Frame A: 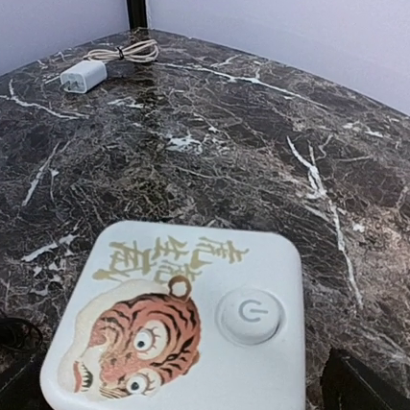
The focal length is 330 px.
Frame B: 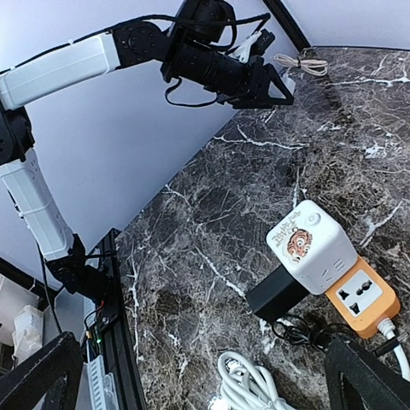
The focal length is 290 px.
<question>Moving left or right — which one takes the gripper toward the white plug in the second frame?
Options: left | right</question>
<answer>right</answer>
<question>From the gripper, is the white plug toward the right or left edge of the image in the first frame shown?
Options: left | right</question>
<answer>left</answer>
